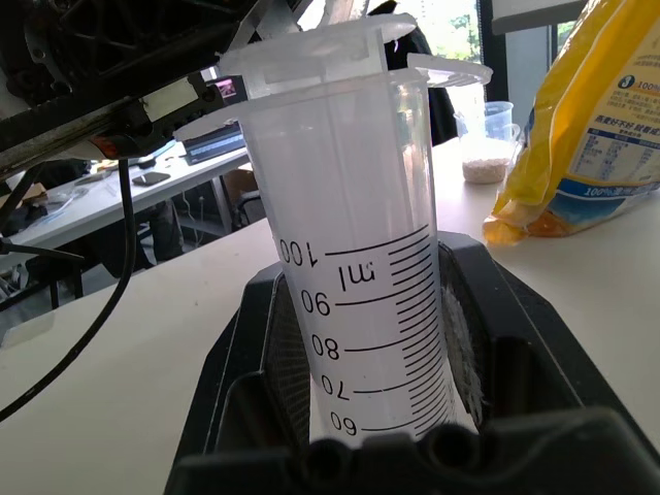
Estimate how far from the lens point [240, 333] is. I need it in metres.
Answer:
~0.069 meters
What's the depth of point [328, 141] in this frame? I need it in metres.
Answer:
~0.067 meters
Distance of point [163, 43] from the lens? I need it in metres.
Answer:
~0.094 meters
Along the viewing direction, how far away is point [235, 337]? I need it in metres.
Answer:
~0.068 meters
Now find how far point [562, 232] is from point [482, 414]. I need it in metres.
Answer:
~0.349 meters
